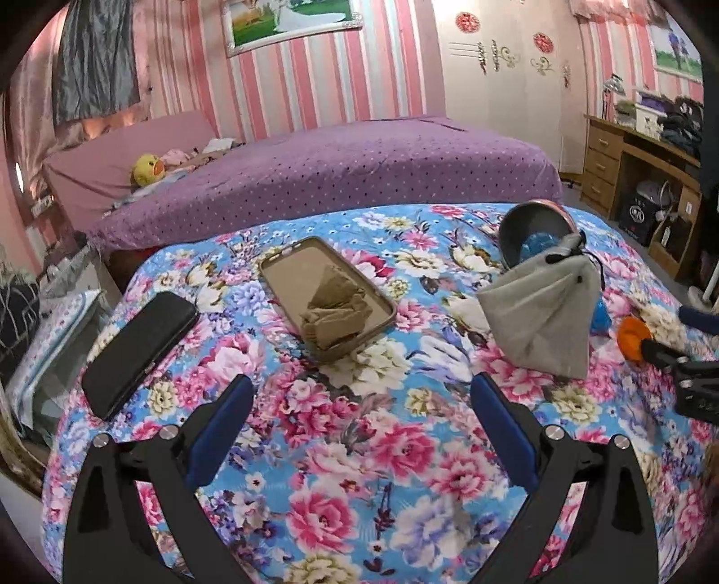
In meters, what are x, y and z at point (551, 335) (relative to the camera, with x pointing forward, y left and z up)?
(0.146, -0.123, -0.026)

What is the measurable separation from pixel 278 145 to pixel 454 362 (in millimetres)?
1573

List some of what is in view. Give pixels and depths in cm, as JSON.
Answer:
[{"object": "crumpled brown paper", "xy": [335, 310], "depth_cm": 18.3}, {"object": "tan phone case", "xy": [288, 265], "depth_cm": 27.6}, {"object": "purple bed", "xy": [315, 180], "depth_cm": 80.4}, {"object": "floral bedspread", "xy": [360, 472], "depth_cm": 12.7}, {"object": "black phone", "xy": [139, 351], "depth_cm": 19.2}, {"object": "yellow duck toy", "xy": [146, 169], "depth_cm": 119.6}]

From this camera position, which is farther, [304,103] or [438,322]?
[304,103]

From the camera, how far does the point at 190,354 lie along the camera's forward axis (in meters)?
0.202

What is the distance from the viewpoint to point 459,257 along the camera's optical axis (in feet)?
0.847

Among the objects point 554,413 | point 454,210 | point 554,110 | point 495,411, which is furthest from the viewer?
point 554,110

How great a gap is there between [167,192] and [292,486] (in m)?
1.325

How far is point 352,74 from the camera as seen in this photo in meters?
2.021

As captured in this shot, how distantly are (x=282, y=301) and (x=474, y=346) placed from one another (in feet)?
0.530

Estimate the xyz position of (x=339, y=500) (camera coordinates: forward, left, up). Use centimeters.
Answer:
(11.5, 1.1, -10.7)

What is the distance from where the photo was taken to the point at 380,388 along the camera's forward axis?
0.554 ft

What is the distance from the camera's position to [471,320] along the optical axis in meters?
0.202

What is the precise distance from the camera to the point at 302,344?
205 mm

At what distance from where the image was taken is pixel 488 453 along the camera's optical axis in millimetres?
123

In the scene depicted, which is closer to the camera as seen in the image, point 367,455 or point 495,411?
point 495,411

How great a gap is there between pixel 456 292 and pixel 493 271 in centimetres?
5.1

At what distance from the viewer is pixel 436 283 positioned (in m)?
0.236
